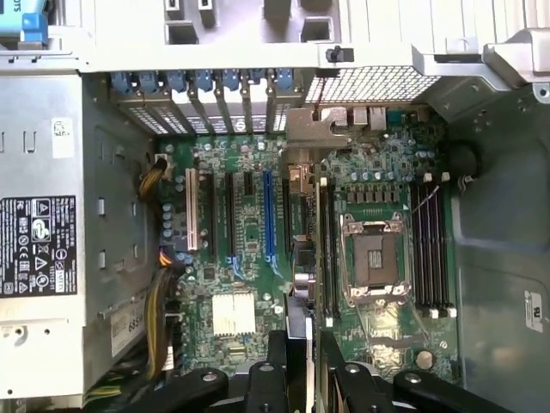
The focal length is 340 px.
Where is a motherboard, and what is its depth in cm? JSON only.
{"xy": [346, 232], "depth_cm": 37.2}
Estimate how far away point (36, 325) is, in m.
0.215
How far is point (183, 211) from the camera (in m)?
0.367
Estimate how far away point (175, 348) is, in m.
0.358
